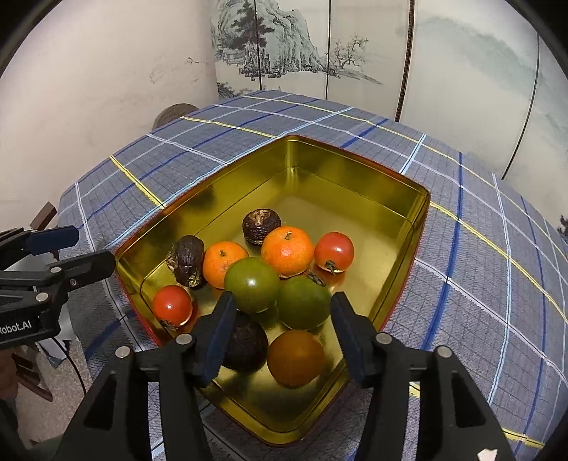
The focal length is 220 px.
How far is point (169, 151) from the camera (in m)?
0.339
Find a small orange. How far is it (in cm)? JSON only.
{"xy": [222, 255], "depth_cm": 15.4}
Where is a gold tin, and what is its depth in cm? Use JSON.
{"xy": [322, 188], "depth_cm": 24.6}
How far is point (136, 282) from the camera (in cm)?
15.7
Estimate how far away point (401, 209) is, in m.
0.210
